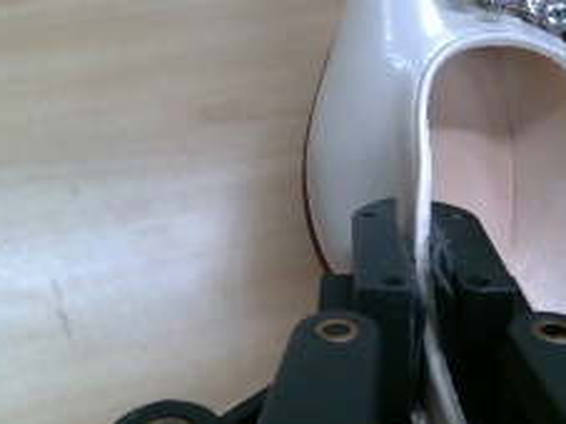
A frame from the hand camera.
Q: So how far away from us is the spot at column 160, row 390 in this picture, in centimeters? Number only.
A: 16
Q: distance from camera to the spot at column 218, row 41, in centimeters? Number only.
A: 20
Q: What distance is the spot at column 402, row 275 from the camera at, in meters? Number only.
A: 0.08
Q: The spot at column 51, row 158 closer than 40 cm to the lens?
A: Yes.
